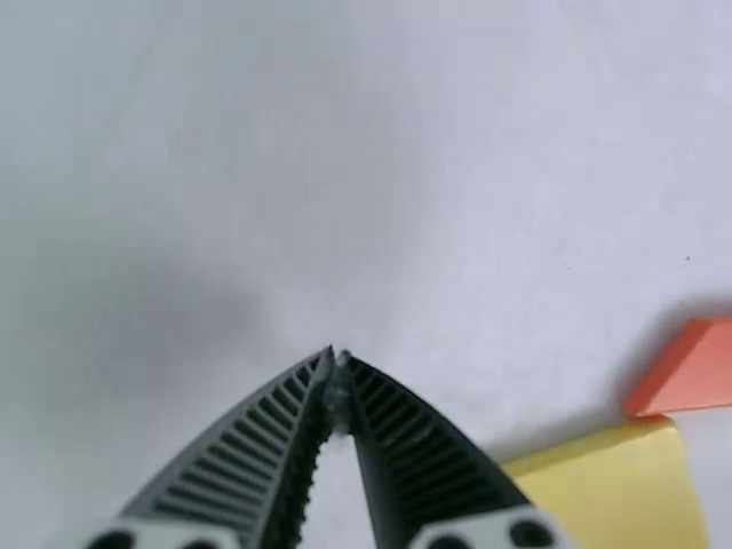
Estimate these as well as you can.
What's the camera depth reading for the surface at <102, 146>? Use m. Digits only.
0.141
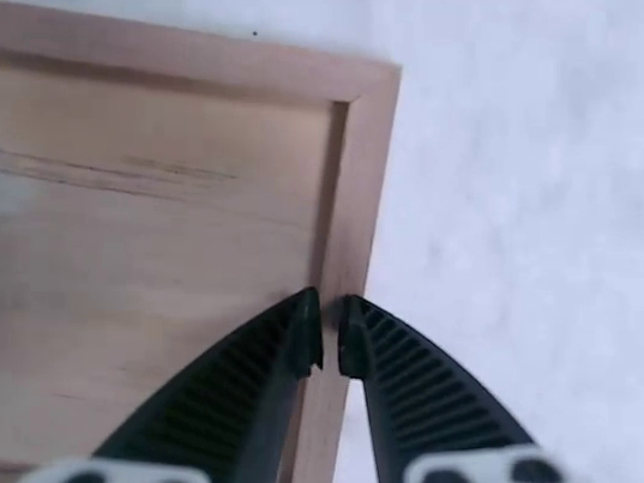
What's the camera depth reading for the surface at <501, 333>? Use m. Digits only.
0.145
